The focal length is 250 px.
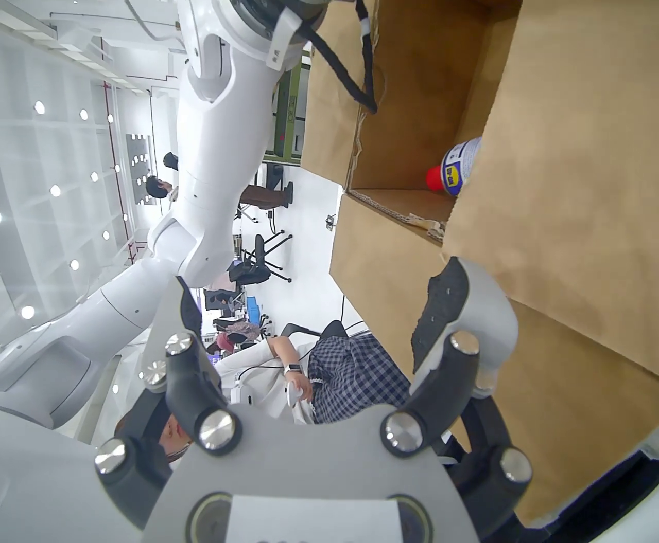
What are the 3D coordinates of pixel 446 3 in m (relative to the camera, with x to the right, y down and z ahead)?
(0.142, -0.284, 0.239)

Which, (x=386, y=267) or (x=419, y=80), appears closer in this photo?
(x=386, y=267)

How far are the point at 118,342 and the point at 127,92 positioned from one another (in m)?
7.04

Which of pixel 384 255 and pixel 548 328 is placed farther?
pixel 384 255

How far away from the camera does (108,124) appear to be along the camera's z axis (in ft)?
16.65

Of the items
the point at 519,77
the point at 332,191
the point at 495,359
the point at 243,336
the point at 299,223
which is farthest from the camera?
the point at 243,336

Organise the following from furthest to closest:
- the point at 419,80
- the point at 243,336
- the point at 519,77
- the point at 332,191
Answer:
the point at 243,336 → the point at 332,191 → the point at 419,80 → the point at 519,77

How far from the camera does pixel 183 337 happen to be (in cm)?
8.2

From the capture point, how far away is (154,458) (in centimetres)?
6.7

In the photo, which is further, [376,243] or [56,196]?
[56,196]

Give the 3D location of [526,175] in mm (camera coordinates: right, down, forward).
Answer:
(103, -44, 113)

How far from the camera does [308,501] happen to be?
47 millimetres

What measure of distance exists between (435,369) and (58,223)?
594.8 centimetres

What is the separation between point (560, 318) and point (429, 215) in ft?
0.43

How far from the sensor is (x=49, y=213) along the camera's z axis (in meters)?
3.79

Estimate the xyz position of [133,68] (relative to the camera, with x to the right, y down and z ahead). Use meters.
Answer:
(-3.773, -4.049, 4.750)

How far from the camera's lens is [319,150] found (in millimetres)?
350

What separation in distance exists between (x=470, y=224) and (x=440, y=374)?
0.11m

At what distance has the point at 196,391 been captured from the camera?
0.07 m

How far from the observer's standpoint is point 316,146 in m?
0.35

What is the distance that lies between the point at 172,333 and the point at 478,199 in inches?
6.60

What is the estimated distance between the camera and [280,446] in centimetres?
5.5

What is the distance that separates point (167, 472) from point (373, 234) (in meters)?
0.23
